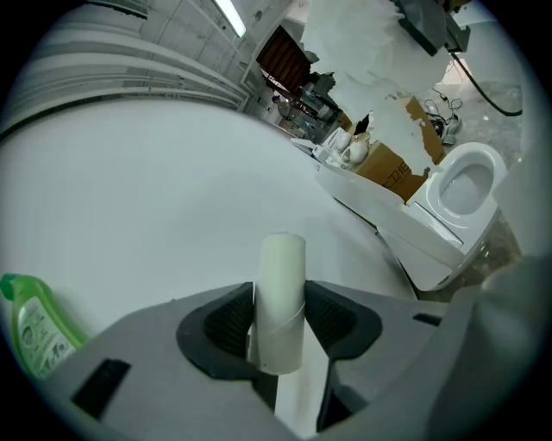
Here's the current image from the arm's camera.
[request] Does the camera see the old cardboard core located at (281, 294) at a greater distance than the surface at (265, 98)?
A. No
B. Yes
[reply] A
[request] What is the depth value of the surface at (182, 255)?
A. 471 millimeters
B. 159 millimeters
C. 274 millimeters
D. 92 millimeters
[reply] B
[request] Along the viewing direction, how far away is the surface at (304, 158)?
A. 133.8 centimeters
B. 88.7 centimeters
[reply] A
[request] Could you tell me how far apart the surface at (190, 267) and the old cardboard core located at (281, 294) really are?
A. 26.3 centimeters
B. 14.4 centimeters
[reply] B
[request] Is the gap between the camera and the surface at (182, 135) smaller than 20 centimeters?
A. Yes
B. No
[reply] B
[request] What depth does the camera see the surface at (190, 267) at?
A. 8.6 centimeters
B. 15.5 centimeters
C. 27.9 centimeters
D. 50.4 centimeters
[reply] B
